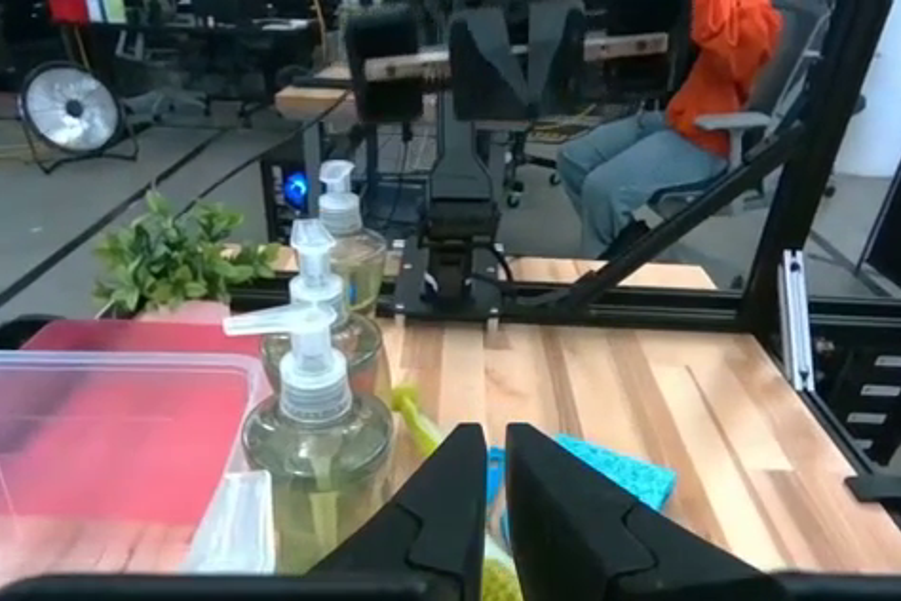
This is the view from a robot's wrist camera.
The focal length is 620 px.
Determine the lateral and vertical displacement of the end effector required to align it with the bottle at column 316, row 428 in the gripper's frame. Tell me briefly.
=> The gripper should go 5.7 cm left and 5.1 cm down.
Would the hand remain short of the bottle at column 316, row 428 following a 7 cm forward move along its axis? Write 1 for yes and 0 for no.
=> 1
